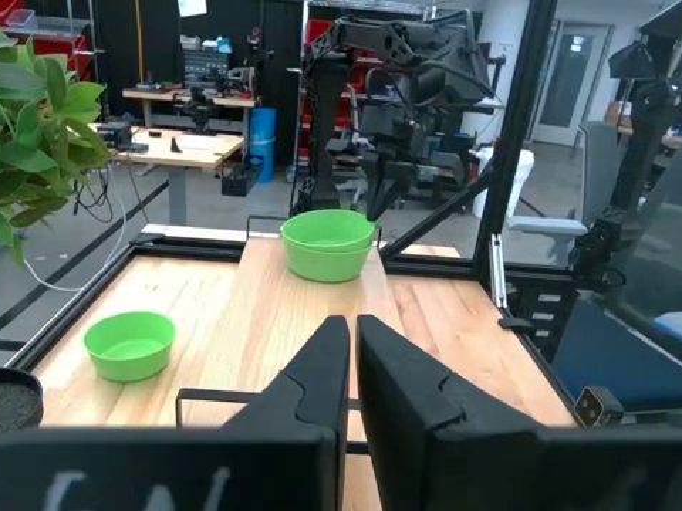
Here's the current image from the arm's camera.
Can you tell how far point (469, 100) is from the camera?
around 57.4 centimetres
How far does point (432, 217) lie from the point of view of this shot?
around 93.1 centimetres
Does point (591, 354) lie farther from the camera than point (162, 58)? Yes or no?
no
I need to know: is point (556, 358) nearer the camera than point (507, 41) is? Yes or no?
yes
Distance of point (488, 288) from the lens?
around 95.3 centimetres
